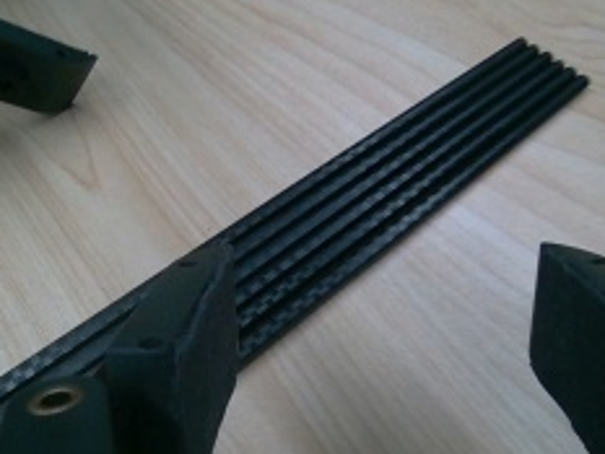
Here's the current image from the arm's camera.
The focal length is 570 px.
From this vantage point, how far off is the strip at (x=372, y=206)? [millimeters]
154

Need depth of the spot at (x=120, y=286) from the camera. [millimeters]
153

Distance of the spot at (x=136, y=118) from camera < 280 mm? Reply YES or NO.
YES

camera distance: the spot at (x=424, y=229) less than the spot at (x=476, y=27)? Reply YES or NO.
YES

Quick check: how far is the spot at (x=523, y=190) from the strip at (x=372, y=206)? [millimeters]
43

